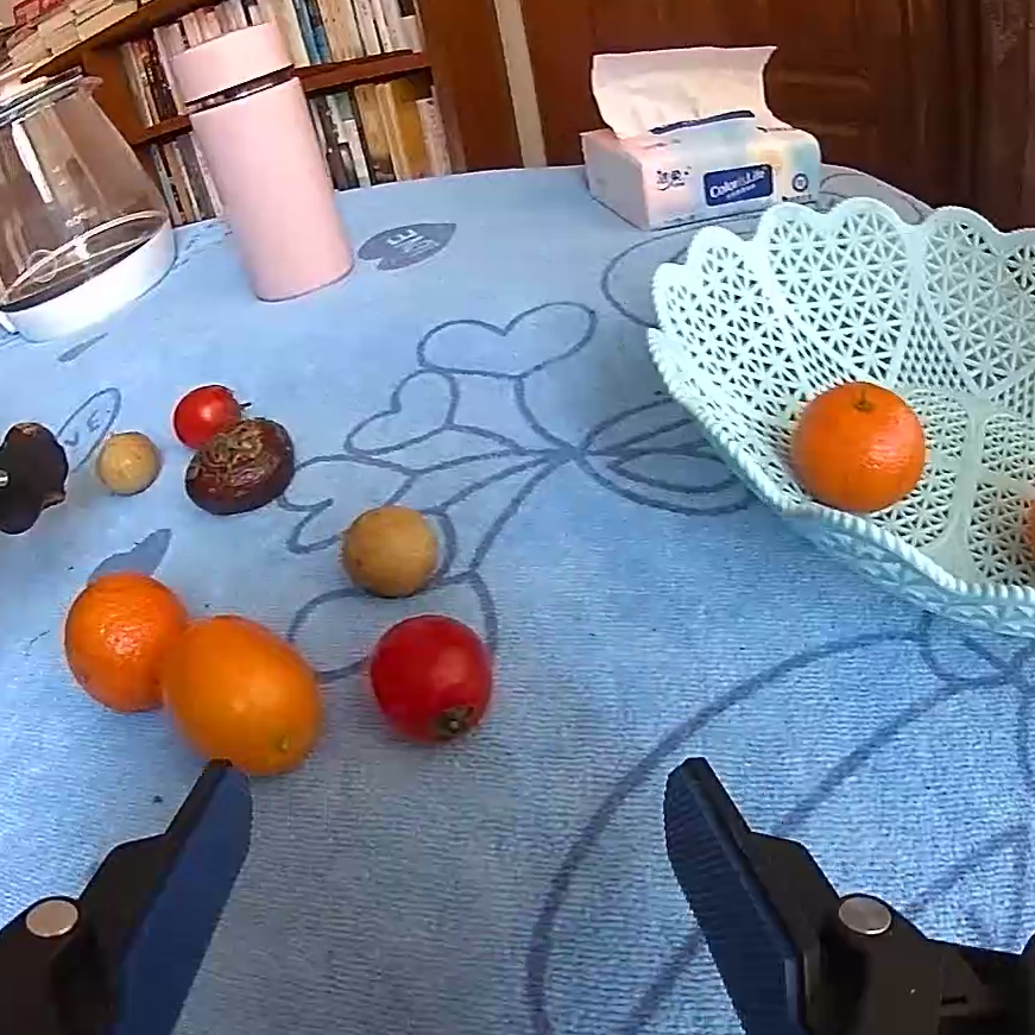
From the camera's view, to catch the pink bottle at (x=237, y=82) before it topples sideways into the red tomato at (x=429, y=671), put the support on its right or left side?
right
If a line-scan sensor read this frame column by column starting from the left edge, which would it capture first, the red tomato at (x=429, y=671) or the pink bottle at (x=237, y=82)?
the pink bottle
Would cropping away the right half of the photo leave the part of the mint lattice basket at (x=1023, y=361) in it?
no
With equal real widths, which would appear narrower in the image: the red tomato at (x=429, y=671) or the pink bottle at (x=237, y=82)?
the pink bottle
